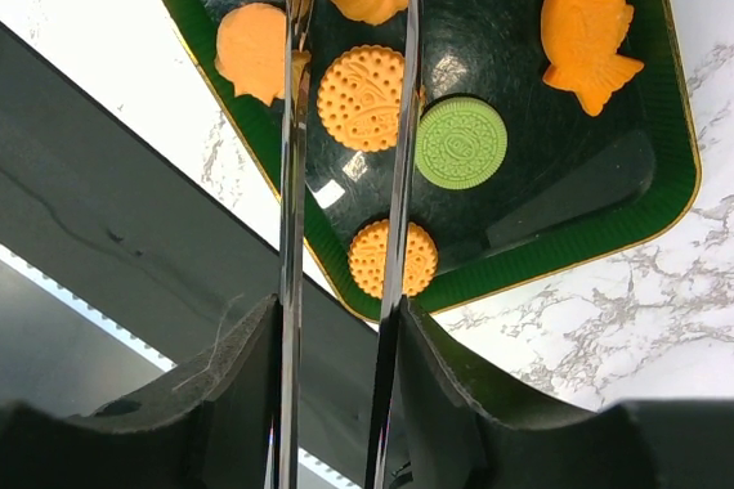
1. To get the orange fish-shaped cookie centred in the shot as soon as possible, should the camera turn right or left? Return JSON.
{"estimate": "right"}
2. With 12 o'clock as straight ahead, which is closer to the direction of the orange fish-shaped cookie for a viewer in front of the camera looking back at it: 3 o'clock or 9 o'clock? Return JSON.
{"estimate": "9 o'clock"}
